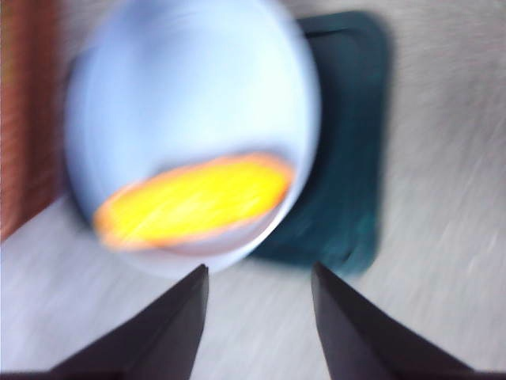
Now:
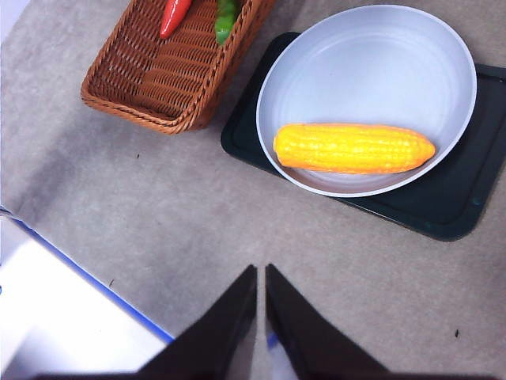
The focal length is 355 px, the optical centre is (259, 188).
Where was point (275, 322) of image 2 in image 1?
on the gripper
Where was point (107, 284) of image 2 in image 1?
out of view
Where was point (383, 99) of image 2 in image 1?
[228, 106]
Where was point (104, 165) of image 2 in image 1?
out of view
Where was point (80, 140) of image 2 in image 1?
out of view
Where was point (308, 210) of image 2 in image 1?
hidden
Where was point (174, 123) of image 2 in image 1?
out of view
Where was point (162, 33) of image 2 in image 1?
out of view
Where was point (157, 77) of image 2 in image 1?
out of view
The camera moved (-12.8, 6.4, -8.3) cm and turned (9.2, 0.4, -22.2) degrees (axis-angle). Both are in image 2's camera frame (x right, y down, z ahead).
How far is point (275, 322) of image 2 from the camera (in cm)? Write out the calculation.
Same point in image 1: it moves with the camera, so can't triangulate
Depth by eye ≈ 9.1 cm
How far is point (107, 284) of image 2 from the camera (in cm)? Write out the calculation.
Same point in image 1: out of view, so can't triangulate
Depth by eye ≈ 40.9 cm
